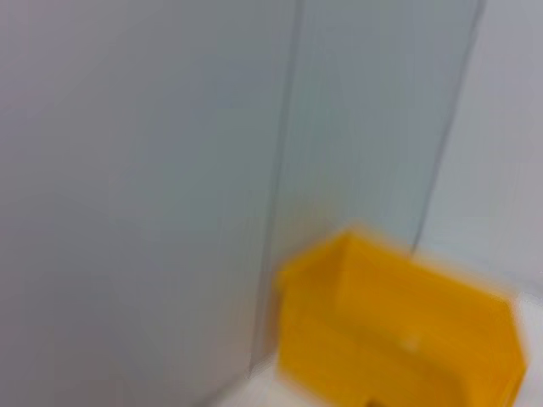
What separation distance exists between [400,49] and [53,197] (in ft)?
1.424

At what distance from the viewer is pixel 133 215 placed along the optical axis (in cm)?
36.6

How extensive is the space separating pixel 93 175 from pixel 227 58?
0.444ft

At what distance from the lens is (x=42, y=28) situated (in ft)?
0.908

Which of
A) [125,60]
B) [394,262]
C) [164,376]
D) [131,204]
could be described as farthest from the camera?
[394,262]

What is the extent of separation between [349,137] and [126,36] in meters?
0.310

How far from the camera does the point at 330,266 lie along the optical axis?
23.20 inches

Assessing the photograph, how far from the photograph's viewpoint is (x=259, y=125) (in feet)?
1.456

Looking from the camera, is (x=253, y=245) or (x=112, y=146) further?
(x=253, y=245)

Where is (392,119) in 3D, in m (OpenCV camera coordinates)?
(0.155, -0.107, 0.636)

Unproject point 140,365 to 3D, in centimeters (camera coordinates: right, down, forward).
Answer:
(-10.0, 12.8, 41.6)

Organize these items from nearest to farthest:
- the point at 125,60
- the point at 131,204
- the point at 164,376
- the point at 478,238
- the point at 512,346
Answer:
the point at 125,60 → the point at 131,204 → the point at 164,376 → the point at 512,346 → the point at 478,238

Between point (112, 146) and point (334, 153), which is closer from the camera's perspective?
point (112, 146)

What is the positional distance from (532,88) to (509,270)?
262 millimetres

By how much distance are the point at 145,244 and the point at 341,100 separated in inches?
10.39

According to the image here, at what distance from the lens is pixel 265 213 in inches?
19.36

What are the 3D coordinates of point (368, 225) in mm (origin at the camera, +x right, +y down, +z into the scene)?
(135, 25, 680)

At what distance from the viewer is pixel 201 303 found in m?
0.455

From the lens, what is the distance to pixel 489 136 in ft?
2.413

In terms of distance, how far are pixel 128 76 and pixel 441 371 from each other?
322mm

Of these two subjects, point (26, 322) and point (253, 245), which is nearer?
point (26, 322)

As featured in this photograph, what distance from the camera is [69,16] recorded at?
28.6 centimetres

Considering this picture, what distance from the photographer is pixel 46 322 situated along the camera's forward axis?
337 millimetres
